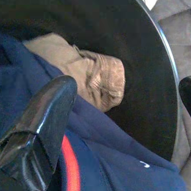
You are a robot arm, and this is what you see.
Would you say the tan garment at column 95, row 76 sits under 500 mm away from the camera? Yes.
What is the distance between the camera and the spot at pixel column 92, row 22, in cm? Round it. 26
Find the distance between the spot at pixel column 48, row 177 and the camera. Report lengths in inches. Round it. 3
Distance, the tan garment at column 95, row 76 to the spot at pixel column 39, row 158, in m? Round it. 0.25
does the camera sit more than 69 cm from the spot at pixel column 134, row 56 No.
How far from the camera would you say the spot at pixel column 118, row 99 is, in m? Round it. 0.33
